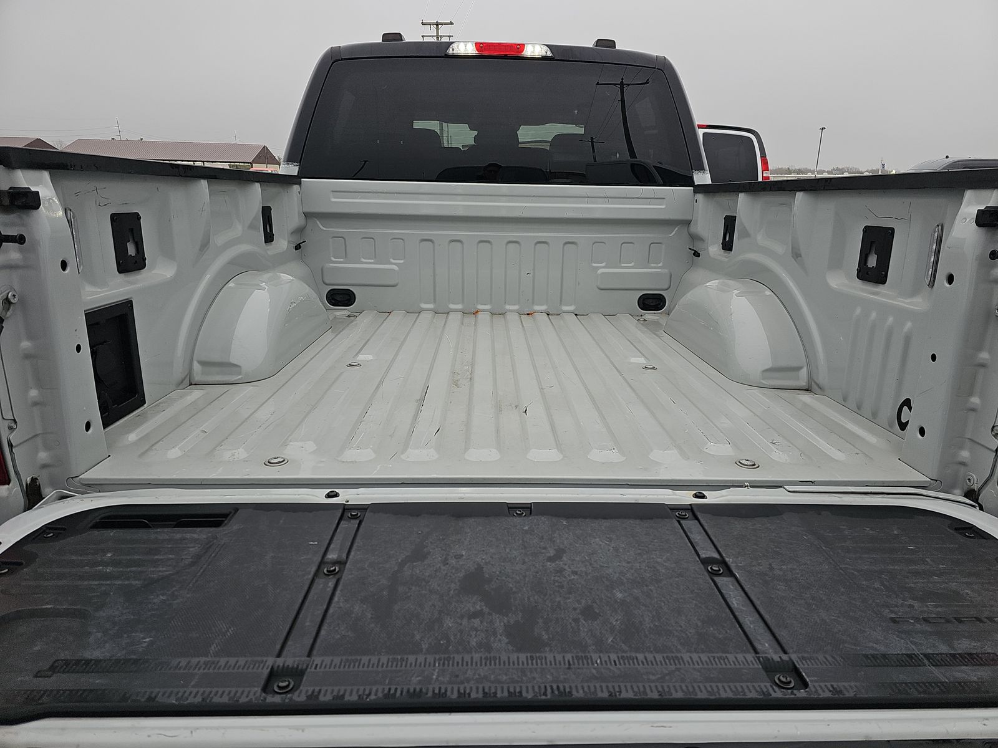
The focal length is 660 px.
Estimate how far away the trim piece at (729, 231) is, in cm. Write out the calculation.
Opposite edges: (730, 214), (726, 251)
Physical size ≈ 13.2 cm
Size in the image = √((730 − 726)² + (251 − 214)²) = 37 px
Distance from the camera = focal length × physical size ÷ size in the image = 660 × 13.2 ÷ 37 = 235.5 cm
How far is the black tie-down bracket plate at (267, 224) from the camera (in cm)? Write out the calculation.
Opposite edges: (265, 205), (269, 243)
Physical size ≈ 13.4 cm
Size in the image = √((269 − 265)² + (243 − 205)²) = 38 px
Distance from the camera = focal length × physical size ÷ size in the image = 660 × 13.4 ÷ 38 = 232.7 cm
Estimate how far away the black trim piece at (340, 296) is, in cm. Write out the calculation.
Opposite edges: (325, 297), (356, 297)
Physical size ≈ 12.8 cm
Size in the image = 356 − 325 = 31 px
Distance from the camera = focal length × physical size ÷ size in the image = 660 × 12.8 ÷ 31 = 272.5 cm
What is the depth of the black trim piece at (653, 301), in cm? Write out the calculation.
Opposite edges: (637, 302), (666, 303)
Physical size ≈ 12.5 cm
Size in the image = √((666 − 637)² + (303 − 302)²) = 29 px
Distance from the camera = focal length × physical size ÷ size in the image = 660 × 12.5 ÷ 29 = 284.5 cm
